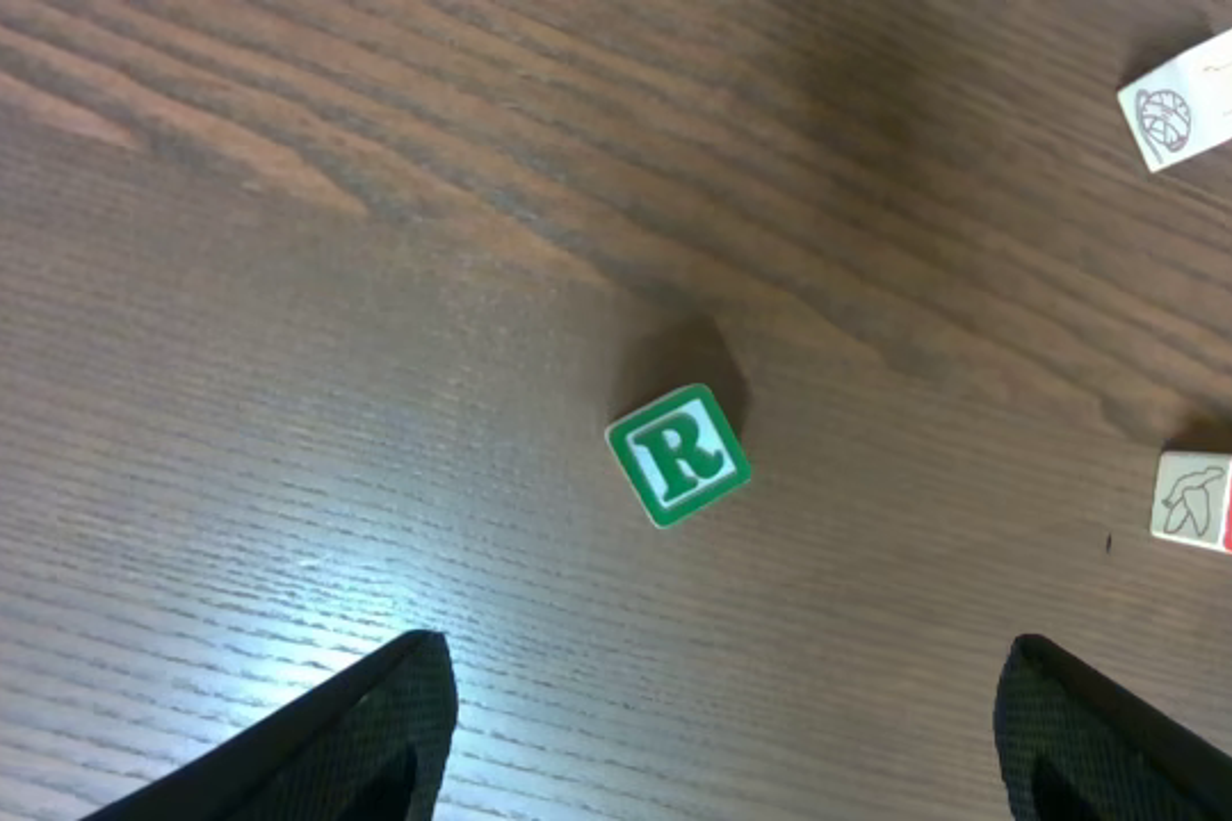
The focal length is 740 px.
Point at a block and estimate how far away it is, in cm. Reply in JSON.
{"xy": [676, 445], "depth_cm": 19.4}
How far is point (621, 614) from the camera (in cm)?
22.1
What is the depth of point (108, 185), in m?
0.20
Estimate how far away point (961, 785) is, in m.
0.24
